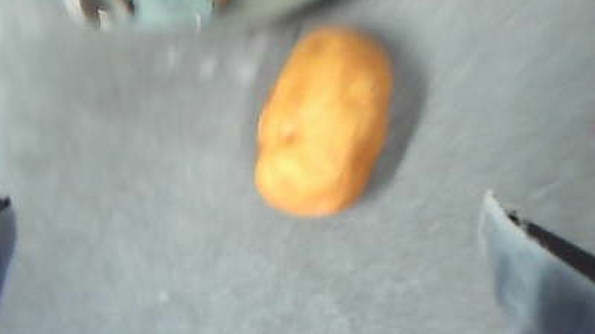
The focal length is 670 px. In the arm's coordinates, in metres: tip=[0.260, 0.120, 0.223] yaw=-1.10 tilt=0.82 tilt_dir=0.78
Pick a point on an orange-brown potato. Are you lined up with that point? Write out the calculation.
Orange-brown potato: at (321, 129)
Spot straight below the gripper: (398, 324)
Offset right in the image: about -0.021 m
Offset up in the image: about 0.077 m
Image right, in the arm's axes = (cos(yaw), sin(yaw)) = (cos(-1.10), sin(-1.10)) = (0.454, -0.891)
Image up, in the arm's axes = (-sin(yaw), cos(yaw)) = (0.891, 0.454)
Move = offset right * image right + offset up * image up = -0.021 * (0.454, -0.891) + 0.077 * (0.891, 0.454) = (0.059, 0.054) m
Goal = tip + move = (0.260, 0.120) + (0.059, 0.054) = (0.319, 0.174) m
Distance to move = sqrt(0.059^2 + 0.054^2) = 0.080 m
Lined up (within 0.02 m)? 0.080 >= 0.02, so no
